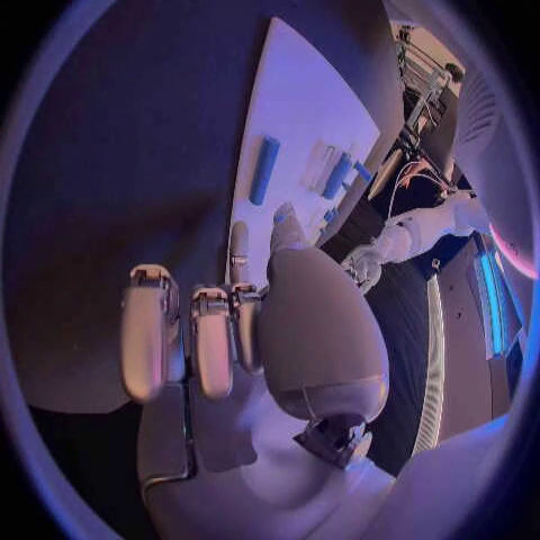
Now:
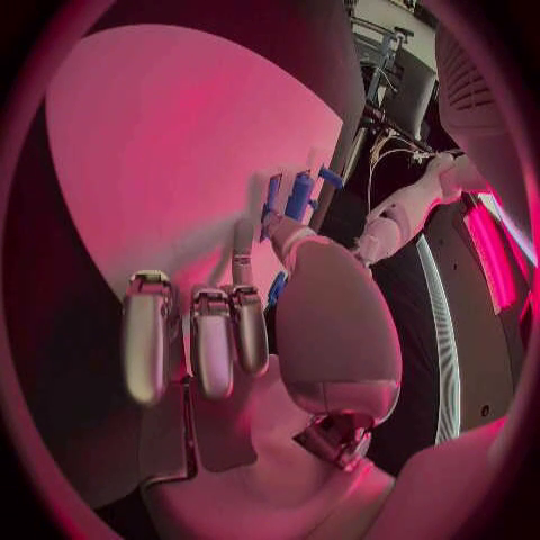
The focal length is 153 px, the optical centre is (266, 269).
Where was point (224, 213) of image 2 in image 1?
[300, 150]
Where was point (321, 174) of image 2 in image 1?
[356, 167]
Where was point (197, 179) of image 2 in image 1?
[298, 120]
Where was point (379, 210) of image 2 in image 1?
[397, 219]
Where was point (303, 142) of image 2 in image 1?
[349, 134]
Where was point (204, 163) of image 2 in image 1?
[303, 114]
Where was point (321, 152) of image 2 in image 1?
[358, 148]
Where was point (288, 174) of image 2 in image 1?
[338, 148]
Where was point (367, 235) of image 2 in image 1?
[383, 236]
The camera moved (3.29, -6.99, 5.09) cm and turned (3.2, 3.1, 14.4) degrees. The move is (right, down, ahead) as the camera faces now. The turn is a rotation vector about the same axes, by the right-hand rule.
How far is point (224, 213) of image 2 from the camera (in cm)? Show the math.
Match in image 1: (300, 150)
Lens distortion: too large to triangulate
Depth by eye ≈ 10.4 cm
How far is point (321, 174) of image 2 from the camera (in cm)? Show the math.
Match in image 1: (356, 167)
Lens distortion: too large to triangulate
Depth by eye ≈ 23.0 cm
